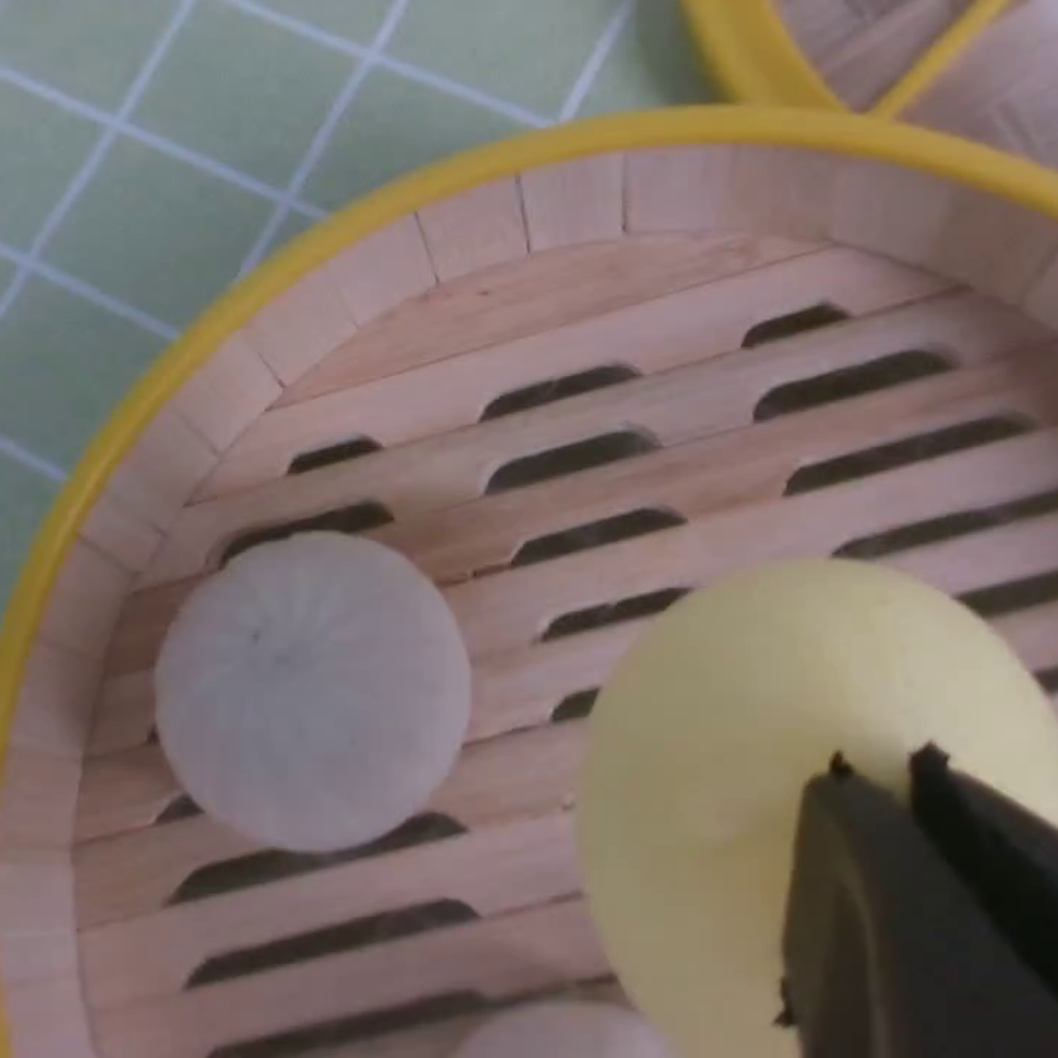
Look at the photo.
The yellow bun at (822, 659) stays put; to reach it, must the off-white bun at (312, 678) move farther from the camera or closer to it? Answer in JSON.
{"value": "closer"}
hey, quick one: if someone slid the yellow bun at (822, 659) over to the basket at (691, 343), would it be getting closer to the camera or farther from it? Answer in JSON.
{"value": "farther"}
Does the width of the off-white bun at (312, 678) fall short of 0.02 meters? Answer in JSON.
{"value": false}
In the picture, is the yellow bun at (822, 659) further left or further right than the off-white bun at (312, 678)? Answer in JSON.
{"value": "right"}
